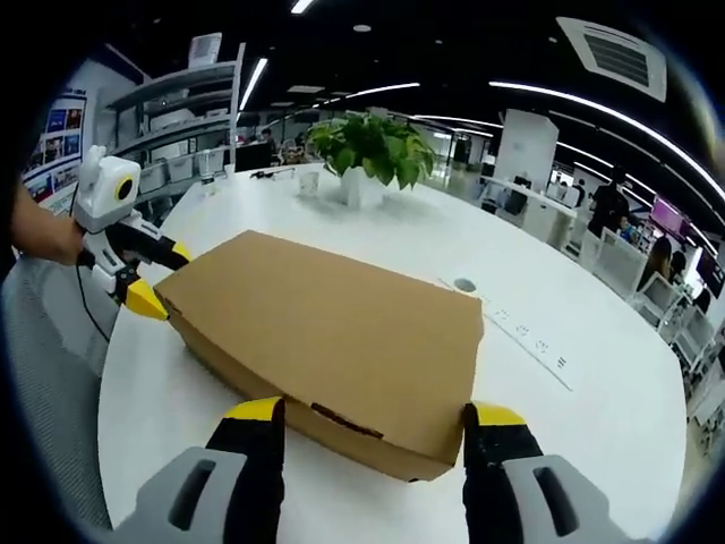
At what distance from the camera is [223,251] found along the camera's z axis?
0.234 m

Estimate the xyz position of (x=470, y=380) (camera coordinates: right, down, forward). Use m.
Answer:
(0.058, 0.053, 0.127)

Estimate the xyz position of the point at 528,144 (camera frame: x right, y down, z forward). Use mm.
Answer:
(3336, -3158, 3632)

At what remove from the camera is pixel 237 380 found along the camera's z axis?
0.532 ft

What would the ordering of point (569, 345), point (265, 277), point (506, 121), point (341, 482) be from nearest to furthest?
1. point (341, 482)
2. point (265, 277)
3. point (569, 345)
4. point (506, 121)

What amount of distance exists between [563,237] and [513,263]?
2657mm

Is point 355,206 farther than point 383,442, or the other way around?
point 355,206

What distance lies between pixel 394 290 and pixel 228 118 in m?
2.293

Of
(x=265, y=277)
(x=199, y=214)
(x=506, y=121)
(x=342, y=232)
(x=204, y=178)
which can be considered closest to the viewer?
(x=265, y=277)

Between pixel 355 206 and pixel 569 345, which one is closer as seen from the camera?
pixel 569 345

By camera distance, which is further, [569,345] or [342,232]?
[342,232]

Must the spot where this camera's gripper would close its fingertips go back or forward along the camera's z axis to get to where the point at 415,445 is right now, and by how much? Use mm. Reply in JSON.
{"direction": "back", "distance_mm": 29}

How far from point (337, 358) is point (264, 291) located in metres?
0.092

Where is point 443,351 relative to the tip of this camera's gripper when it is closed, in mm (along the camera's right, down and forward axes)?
(33, -17, 16)

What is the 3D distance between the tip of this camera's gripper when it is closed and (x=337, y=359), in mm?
37

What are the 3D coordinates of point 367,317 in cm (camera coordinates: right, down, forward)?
(-0.4, 1.8, 16.4)

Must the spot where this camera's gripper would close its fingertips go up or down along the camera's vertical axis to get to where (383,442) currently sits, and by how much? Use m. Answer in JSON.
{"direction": "down", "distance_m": 0.019}

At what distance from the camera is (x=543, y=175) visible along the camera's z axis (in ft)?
12.269

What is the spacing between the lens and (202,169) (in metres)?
1.568

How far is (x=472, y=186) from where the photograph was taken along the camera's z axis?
4254 mm

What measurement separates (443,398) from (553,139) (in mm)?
5926

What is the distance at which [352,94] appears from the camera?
4.716m

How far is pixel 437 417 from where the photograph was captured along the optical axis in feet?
0.354

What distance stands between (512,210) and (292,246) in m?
4.807

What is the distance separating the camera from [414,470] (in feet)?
0.370

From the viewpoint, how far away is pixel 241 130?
14.761ft

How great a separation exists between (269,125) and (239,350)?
23.625ft
